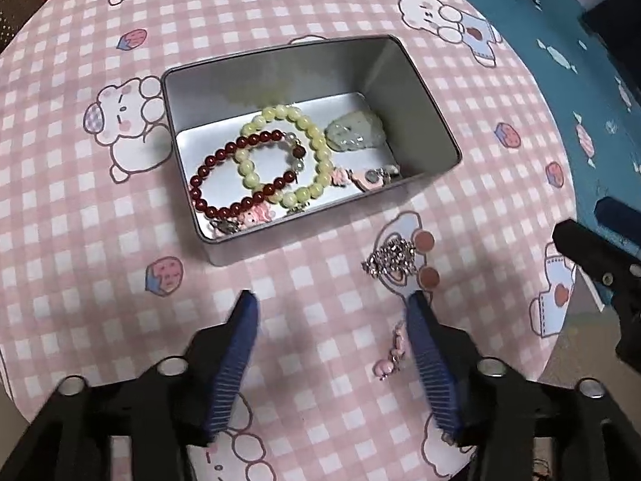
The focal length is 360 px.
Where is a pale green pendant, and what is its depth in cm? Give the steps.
Position in the image: (354, 131)
Edge pixels: (352, 111), (356, 150)
Span in the image = √((356 - 352)² + (150 - 111)²) = 39 px
True span ≈ 2.8 cm
Depth = focal length · true span / span in the image = 360 · 2.8 / 39 = 25.8 cm
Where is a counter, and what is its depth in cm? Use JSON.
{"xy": [58, 195], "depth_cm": 18.4}
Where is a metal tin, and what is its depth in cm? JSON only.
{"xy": [438, 125], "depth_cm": 19.8}
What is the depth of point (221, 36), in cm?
25.2
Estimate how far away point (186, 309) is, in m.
0.19
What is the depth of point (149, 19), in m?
0.24
